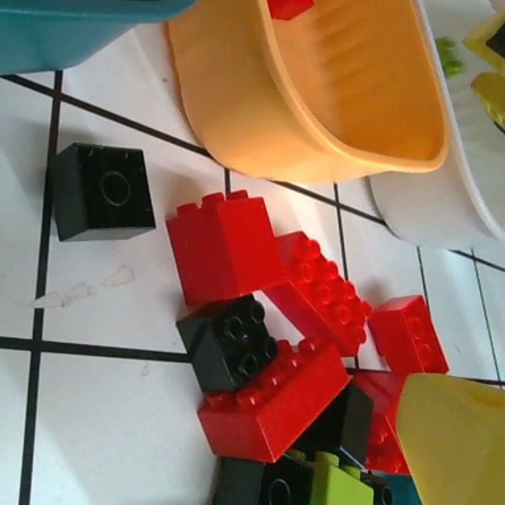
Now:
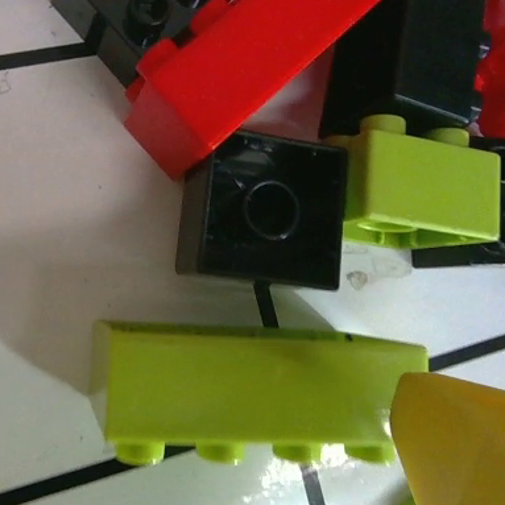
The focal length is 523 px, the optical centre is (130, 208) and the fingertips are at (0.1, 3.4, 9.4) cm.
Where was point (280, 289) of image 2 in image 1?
out of view
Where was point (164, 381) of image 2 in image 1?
out of view
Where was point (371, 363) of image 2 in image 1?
out of view
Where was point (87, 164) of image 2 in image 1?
[176, 433]
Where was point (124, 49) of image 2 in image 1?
[223, 378]
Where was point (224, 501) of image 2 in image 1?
out of view
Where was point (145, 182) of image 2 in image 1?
[201, 452]
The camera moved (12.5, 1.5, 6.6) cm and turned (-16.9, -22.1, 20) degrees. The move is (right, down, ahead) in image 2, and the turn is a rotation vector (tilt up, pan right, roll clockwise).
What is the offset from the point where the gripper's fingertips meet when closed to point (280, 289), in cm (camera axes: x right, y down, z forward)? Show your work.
Same point in image 1: out of view, so can't triangulate
Depth by eye ≈ 13.2 cm
Right of the camera = (x − centre x) × depth ÷ focal length = (280 − 130) × 13.2 ÷ 523 = 3.8 cm
Down from the camera = (y − centre y) × depth ÷ focal length = (289 − 208) × 13.2 ÷ 523 = 2.0 cm
From the fingertips = (right, down, depth) − fingertips = (3.8, 2.0, 13.2) − (0.1, 3.4, 9.4) = (3.7, -1.4, 3.8) cm
Would the fingertips close on that exact spot? no
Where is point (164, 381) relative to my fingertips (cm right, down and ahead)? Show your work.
Same point in image 1: out of view, so can't triangulate
Depth by eye ≈ 9.9 cm
Right of the camera = (x − centre x) × depth ÷ focal length = (164 − 130) × 9.9 ÷ 523 = 0.6 cm
Down from the camera = (y − centre y) × depth ÷ focal length = (381 − 208) × 9.9 ÷ 523 = 3.3 cm
From the fingertips = (right, down, depth) − fingertips = (0.6, 3.3, 9.9) − (0.1, 3.4, 9.4) = (0.5, -0.1, 0.5) cm
Would the fingertips close on that exact spot? maybe
